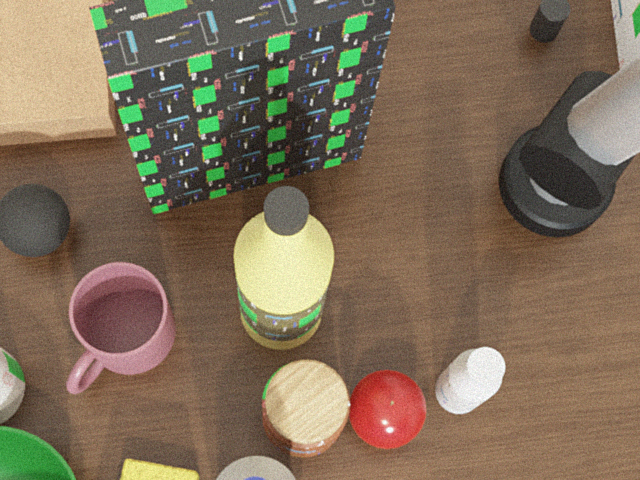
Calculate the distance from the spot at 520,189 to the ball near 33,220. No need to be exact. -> 0.45 meters.
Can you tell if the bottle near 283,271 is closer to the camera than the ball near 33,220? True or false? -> True.
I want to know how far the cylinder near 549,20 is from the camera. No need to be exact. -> 1.04 meters.
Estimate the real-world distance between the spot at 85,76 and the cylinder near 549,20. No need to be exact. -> 0.45 meters.
